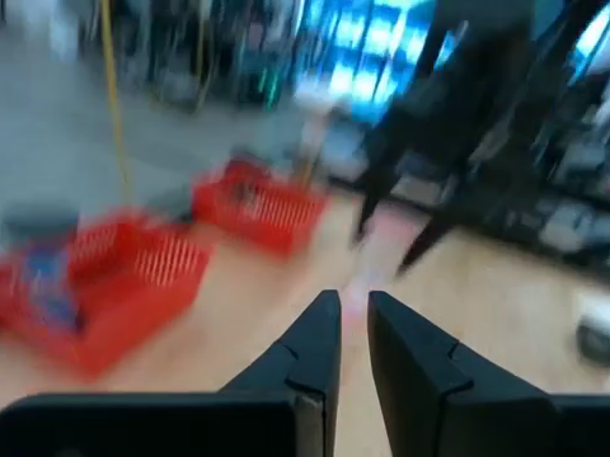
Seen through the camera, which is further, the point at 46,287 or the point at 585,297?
the point at 585,297

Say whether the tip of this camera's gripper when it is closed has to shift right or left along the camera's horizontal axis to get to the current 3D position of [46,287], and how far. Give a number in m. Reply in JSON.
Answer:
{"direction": "left", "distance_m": 0.200}

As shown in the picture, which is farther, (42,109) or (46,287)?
(42,109)

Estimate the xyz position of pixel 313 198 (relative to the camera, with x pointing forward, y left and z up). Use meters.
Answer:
(0.547, -0.011, 0.039)

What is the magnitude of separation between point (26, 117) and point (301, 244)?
3438mm

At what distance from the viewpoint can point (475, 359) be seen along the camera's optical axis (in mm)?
68

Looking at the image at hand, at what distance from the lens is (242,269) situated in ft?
1.509

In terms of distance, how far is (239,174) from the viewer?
0.571 m

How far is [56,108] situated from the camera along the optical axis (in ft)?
11.275

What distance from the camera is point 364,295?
463mm

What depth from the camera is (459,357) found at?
6.9 cm

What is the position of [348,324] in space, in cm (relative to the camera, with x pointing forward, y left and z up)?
(41.3, -4.4, -9.7)

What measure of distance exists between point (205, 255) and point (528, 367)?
13.25 inches

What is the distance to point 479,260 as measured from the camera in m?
0.603

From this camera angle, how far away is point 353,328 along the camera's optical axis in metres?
0.408

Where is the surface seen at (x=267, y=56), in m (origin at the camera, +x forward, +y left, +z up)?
(4.230, 0.381, 1.759)

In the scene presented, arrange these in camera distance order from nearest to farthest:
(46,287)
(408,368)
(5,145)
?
(408,368) → (46,287) → (5,145)

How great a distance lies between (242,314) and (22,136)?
10.165ft

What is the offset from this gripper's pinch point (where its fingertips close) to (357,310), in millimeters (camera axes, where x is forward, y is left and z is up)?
(327, -44, -67)

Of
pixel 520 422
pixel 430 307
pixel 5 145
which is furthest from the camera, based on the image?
pixel 5 145

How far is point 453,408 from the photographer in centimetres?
5.5

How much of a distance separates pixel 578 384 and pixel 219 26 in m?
4.408

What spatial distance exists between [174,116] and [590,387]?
4.094m

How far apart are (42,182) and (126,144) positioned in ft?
2.871

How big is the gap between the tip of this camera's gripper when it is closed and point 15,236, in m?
0.252

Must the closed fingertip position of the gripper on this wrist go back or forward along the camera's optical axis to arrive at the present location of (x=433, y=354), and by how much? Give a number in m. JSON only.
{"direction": "back", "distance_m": 0.039}
